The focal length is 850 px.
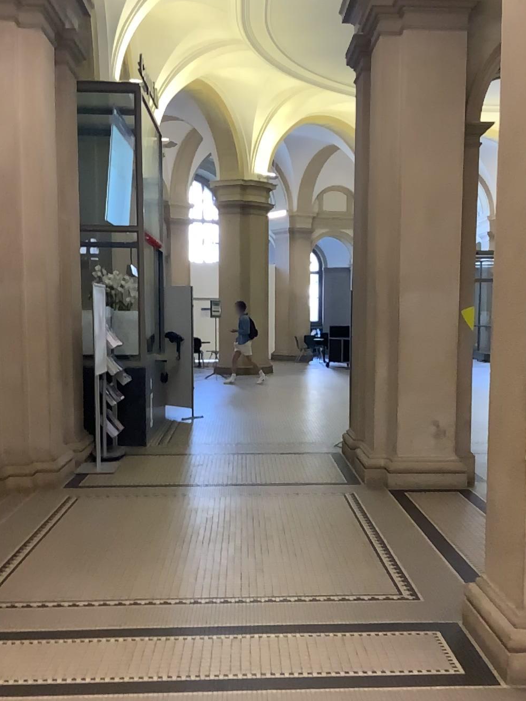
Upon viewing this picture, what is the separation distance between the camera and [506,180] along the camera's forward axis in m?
3.74

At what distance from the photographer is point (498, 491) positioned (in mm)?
3950

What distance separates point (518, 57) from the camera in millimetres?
3692

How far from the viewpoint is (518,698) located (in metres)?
3.32

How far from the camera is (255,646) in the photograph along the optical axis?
3854mm

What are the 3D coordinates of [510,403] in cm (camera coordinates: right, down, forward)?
(111, 24, 375)

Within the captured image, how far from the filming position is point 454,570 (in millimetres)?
4760

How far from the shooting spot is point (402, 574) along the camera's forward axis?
479 centimetres

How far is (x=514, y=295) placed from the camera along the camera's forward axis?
3616 mm

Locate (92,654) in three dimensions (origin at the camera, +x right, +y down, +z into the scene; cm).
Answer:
(-77, 137, 379)

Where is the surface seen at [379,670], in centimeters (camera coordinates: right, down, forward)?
(50, 138, 359)

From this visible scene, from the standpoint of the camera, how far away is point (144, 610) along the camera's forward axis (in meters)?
4.31
